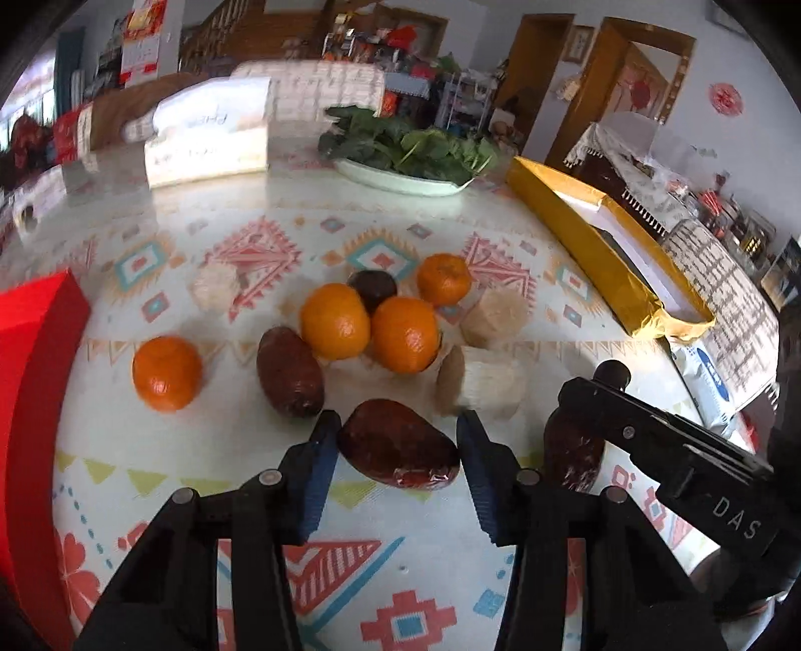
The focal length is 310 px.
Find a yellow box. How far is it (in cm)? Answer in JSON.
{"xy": [641, 310], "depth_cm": 20.9}
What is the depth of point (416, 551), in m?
0.10
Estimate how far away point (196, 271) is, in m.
0.17
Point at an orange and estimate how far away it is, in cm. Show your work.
Location: (335, 322)
Opposite edges: (331, 283), (338, 359)
Size in pixels = √((338 - 331)² + (359 - 283)²) = 76 px
Real size ≈ 3.3 cm
Distance = focal length · real size / size in pixels = 310 · 3.3 / 76 = 13.5 cm
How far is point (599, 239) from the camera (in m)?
0.24
